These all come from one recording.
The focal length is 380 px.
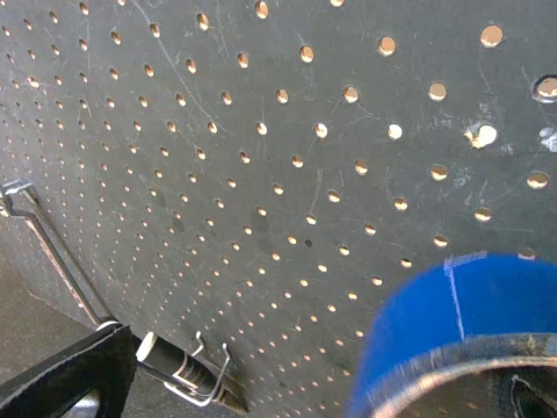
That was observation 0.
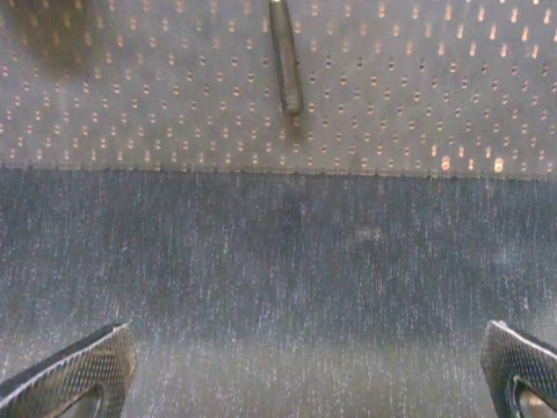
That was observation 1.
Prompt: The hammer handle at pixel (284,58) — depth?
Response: I'd say 12.5 inches.

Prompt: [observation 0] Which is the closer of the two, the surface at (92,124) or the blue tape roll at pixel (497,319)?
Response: The blue tape roll at pixel (497,319) is closer.

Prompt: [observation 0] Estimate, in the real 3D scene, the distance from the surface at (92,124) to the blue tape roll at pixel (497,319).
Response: About 9.0 inches.

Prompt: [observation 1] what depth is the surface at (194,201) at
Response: The surface at (194,201) sits about 14.0 inches away.

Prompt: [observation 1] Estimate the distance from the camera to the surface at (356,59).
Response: Maybe 12.4 inches.

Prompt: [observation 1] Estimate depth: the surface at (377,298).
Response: Approximately 10.7 inches.

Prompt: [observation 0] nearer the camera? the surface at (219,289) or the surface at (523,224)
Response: It looks like the surface at (523,224) is nearer.

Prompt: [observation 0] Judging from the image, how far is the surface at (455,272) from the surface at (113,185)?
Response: I'd say 8.6 inches.

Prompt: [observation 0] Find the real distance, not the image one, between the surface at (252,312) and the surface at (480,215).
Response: About 6.3 inches, straight-line.

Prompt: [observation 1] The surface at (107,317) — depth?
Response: The depth is 10.8 inches.

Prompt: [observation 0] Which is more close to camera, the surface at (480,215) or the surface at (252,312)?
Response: The closer one is the surface at (480,215).

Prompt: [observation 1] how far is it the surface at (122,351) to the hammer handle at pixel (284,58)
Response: Roughly 10.9 inches.

